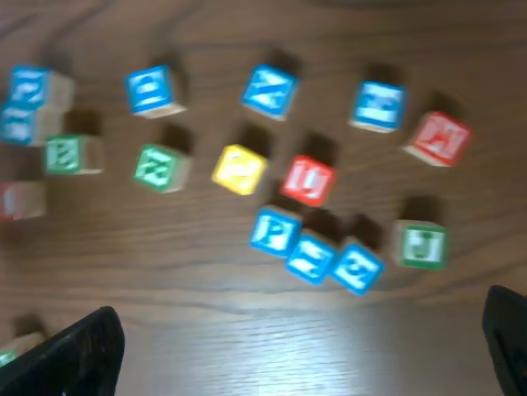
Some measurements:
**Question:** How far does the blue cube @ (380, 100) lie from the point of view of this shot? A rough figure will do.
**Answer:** 25 cm

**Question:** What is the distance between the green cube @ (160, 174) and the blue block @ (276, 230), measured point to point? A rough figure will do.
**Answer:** 10 cm

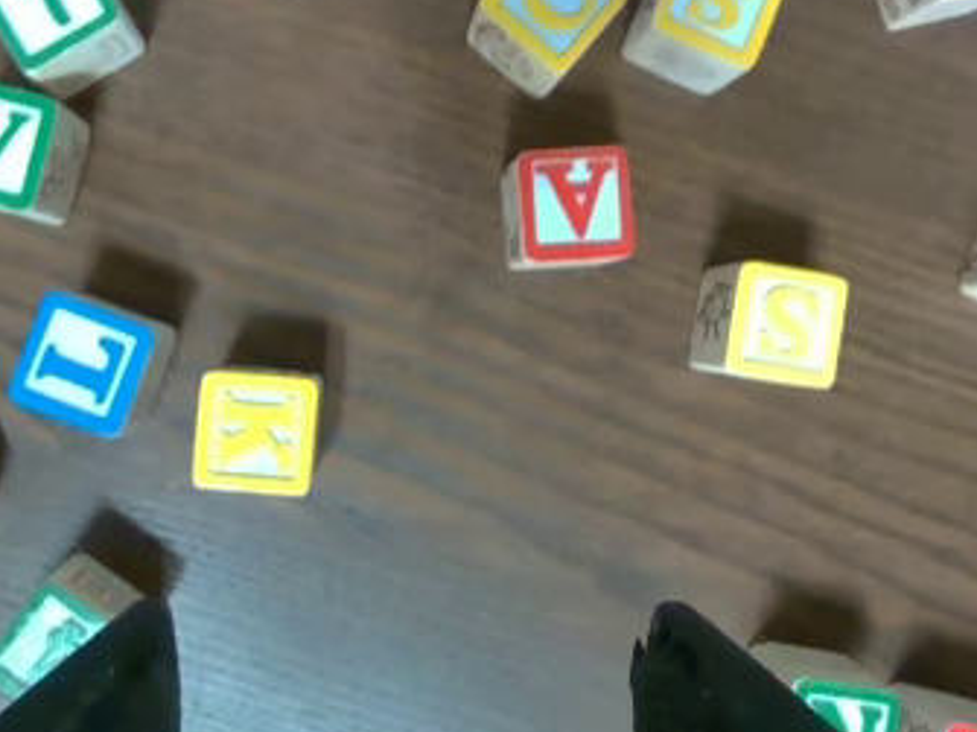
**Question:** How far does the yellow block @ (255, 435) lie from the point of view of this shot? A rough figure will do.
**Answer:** 24 cm

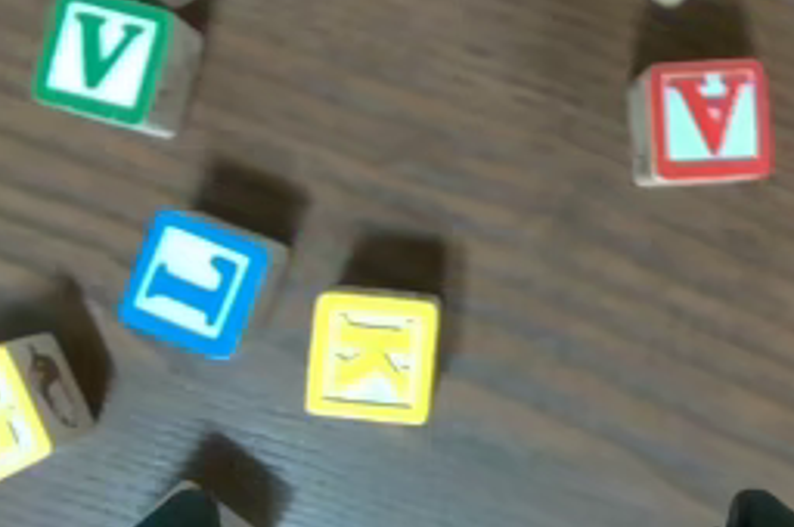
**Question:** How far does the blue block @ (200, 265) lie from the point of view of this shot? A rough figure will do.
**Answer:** 25 cm

